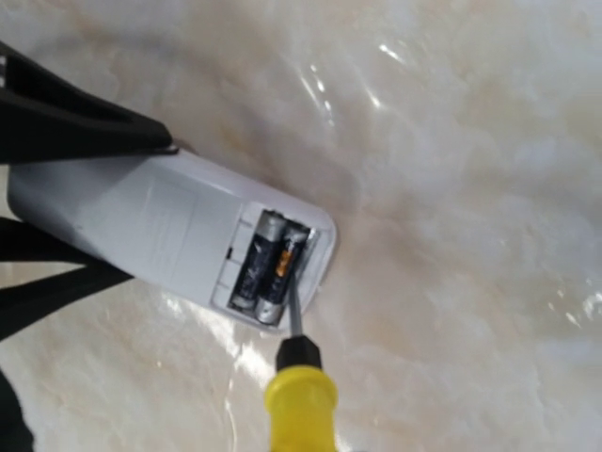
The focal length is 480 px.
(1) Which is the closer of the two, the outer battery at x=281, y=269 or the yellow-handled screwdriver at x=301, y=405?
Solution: I'd say the yellow-handled screwdriver.
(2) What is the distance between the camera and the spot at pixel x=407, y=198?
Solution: Its depth is about 7.4in.
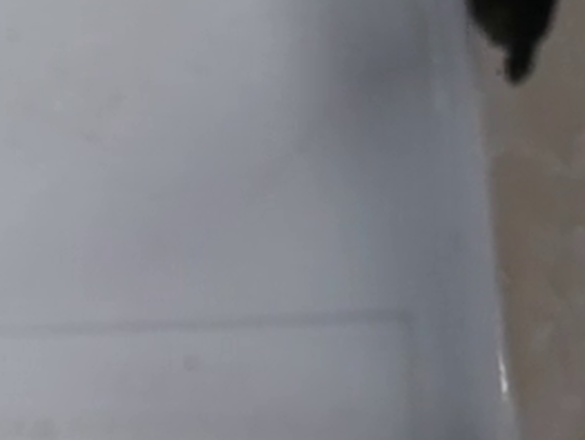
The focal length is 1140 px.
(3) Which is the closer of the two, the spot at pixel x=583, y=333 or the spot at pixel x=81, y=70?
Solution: I'd say the spot at pixel x=81, y=70.
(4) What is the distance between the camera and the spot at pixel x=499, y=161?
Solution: Its depth is about 11.2in.
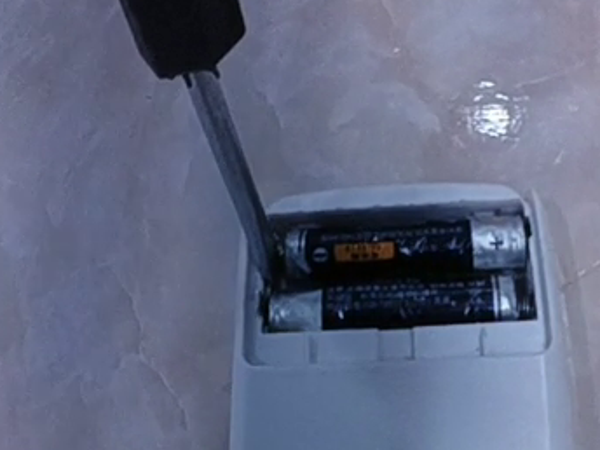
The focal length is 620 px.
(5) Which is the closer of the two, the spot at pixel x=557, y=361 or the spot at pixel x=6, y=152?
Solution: I'd say the spot at pixel x=557, y=361.
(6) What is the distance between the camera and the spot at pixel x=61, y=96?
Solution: Its depth is about 7.9in.
